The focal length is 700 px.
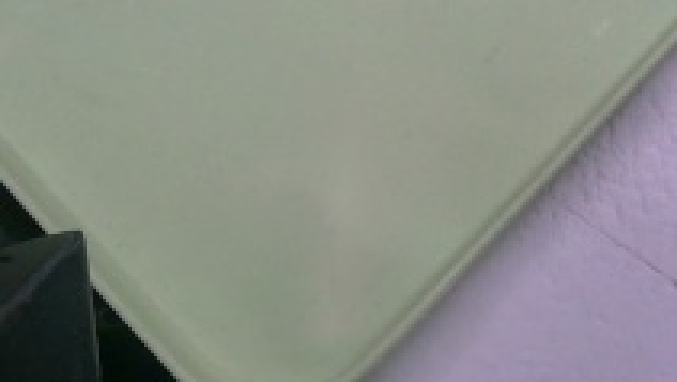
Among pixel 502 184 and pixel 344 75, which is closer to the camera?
pixel 502 184

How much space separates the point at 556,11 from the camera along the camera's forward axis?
238 mm

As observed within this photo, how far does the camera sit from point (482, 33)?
0.783 ft

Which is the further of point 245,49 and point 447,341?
point 245,49

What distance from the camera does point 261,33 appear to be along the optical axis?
257mm

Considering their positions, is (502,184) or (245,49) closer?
(502,184)

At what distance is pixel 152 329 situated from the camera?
0.197 m

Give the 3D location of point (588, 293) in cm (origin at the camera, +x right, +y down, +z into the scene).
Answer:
(6.7, 2.8, 18.6)

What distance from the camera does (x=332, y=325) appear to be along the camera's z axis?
7.54 inches

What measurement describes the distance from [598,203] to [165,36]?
0.545 ft

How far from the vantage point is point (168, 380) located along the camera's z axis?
0.195 metres

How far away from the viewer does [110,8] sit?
279 mm

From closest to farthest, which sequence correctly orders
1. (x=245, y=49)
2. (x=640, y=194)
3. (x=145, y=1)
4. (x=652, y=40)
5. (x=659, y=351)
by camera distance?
(x=659, y=351) → (x=640, y=194) → (x=652, y=40) → (x=245, y=49) → (x=145, y=1)

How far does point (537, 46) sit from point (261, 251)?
113 millimetres

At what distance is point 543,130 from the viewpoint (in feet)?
0.703

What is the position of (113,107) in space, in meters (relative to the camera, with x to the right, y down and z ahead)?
(-0.080, -0.029, 0.250)

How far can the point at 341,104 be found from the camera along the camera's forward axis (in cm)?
23.3

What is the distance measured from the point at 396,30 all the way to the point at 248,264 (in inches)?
3.91

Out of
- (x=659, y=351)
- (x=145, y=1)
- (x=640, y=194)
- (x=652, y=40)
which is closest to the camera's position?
(x=659, y=351)

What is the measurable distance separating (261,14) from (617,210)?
0.145 metres

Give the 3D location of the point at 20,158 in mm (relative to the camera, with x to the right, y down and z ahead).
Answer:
(-111, -11, 244)

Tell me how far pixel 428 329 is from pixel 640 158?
0.267 feet

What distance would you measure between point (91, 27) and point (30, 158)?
6.2 cm
